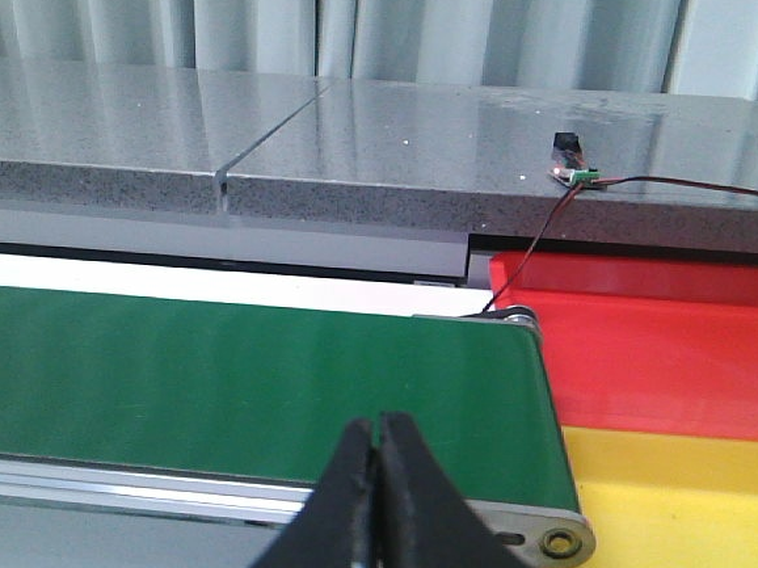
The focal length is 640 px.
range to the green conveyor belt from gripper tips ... 26.0 cm.
